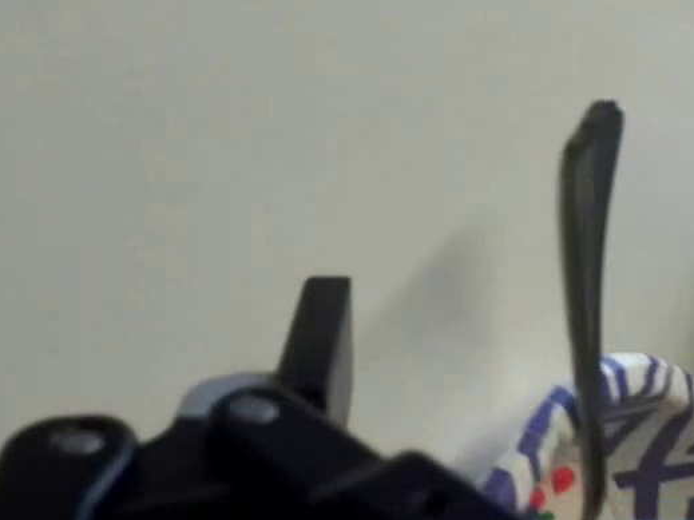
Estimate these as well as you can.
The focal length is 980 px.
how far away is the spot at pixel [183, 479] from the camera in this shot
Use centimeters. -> It's 11.5 cm away.
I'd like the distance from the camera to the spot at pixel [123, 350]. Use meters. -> Looks like 0.186 m.
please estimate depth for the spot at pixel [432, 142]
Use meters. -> Somewhere near 0.243 m.
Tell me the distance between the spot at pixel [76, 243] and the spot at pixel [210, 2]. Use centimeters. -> ~5.5 cm
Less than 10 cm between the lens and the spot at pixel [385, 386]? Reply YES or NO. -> NO
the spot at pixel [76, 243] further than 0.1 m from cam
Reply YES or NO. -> YES
